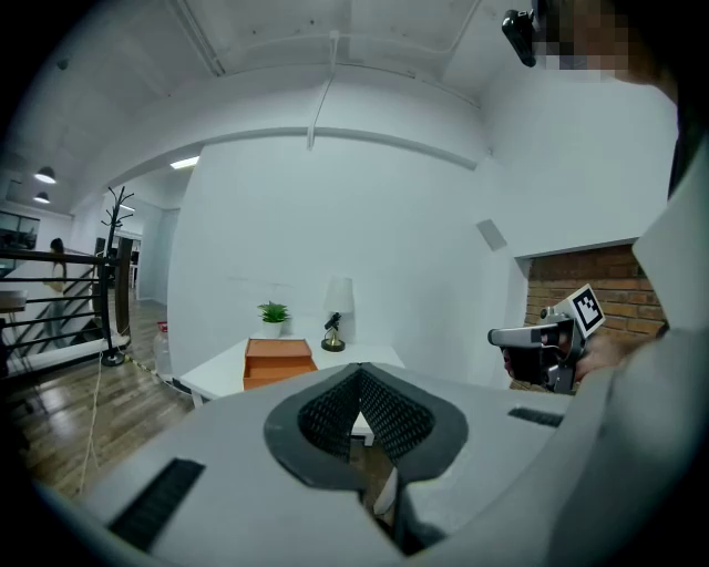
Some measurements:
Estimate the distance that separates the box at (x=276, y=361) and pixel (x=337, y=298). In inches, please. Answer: 16 inches
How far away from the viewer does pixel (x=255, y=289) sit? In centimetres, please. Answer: 96 centimetres
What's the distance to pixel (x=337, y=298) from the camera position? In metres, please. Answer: 0.82 metres
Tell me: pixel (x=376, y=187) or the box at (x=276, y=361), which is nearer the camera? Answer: the box at (x=276, y=361)
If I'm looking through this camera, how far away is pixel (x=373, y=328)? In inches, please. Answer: 39 inches
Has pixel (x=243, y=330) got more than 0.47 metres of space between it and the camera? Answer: yes
